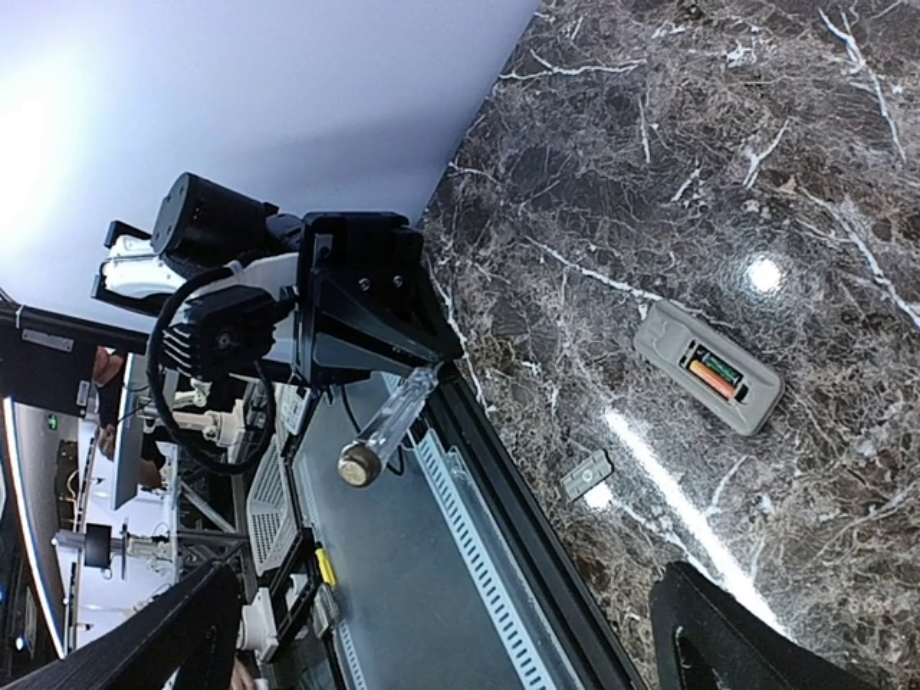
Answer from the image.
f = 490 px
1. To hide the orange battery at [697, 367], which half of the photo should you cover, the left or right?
right
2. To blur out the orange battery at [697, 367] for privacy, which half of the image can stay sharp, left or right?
left
